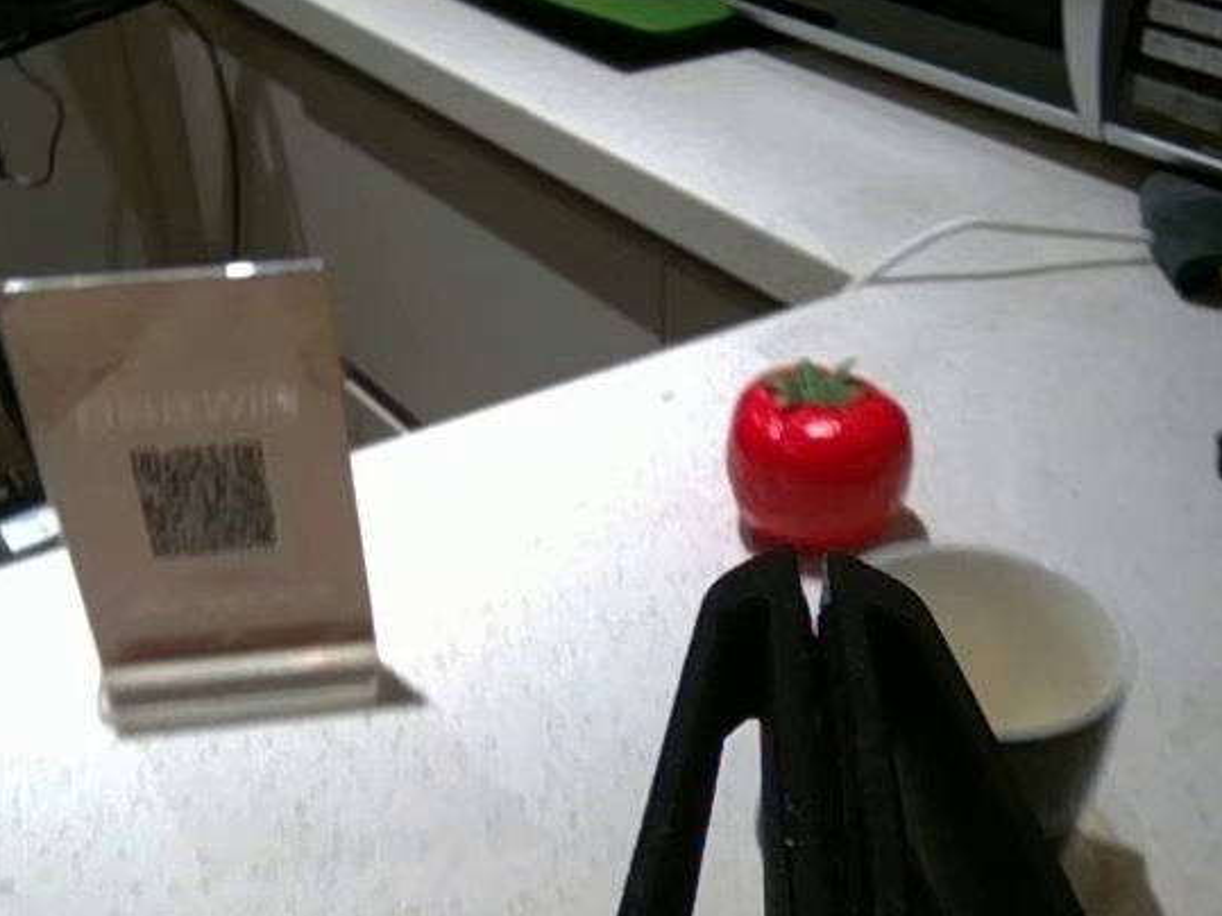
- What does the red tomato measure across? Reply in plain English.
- Approximately 7.2cm.
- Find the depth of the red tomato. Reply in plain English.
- Depth: 57.4cm.
